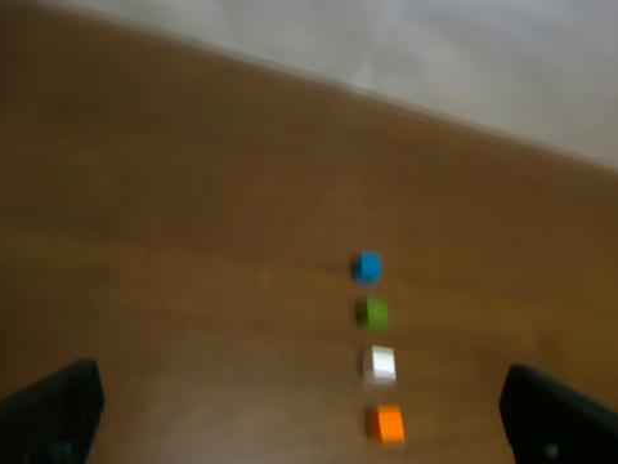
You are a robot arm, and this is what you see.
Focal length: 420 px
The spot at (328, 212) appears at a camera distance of 0.578m.
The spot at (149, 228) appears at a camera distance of 0.465m.
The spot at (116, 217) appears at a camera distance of 0.458m.
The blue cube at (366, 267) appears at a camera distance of 0.525m.
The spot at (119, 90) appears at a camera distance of 0.557m.
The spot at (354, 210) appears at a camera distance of 0.598m.
